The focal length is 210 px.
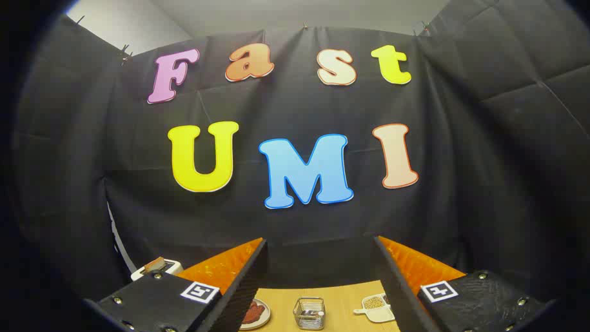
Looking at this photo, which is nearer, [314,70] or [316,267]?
[316,267]

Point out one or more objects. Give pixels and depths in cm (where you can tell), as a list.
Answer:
- pale dish [378,307]: 46.0 cm
- small plate [255,313]
- wire basket [310,313]

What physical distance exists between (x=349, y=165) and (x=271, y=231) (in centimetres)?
41.8

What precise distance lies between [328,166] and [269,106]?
368 mm

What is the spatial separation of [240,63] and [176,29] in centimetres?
146.9

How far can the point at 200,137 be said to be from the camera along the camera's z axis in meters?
0.81

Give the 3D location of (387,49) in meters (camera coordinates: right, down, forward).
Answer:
(0.462, -0.701, 0.871)

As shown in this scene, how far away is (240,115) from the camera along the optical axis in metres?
0.82

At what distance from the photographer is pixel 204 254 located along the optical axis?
752 mm

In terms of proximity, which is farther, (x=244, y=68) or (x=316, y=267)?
(x=244, y=68)

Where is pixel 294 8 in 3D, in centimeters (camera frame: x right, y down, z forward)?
(-7.2, -154.9, 133.8)

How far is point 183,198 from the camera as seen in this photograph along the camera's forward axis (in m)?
0.78

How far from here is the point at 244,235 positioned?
30.01 inches

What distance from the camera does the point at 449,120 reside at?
752 mm

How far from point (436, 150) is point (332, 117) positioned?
1.612 feet

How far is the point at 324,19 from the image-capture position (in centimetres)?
141.8

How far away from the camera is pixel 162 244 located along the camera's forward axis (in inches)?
29.87
